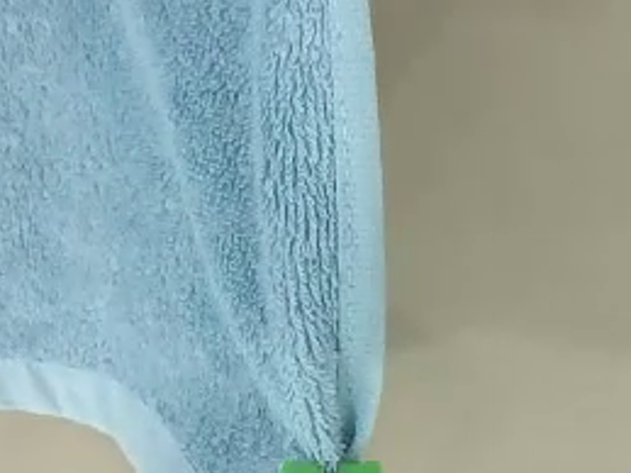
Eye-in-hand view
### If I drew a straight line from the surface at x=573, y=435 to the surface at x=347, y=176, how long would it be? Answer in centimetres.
About 14.6 centimetres.

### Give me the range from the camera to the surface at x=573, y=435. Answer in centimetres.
About 25.6 centimetres.

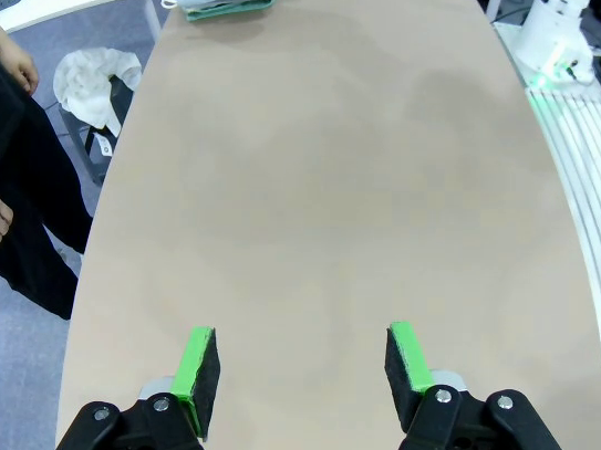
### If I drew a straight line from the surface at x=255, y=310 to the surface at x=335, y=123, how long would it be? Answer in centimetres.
About 25.9 centimetres.

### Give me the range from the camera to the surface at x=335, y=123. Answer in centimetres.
About 50.5 centimetres.

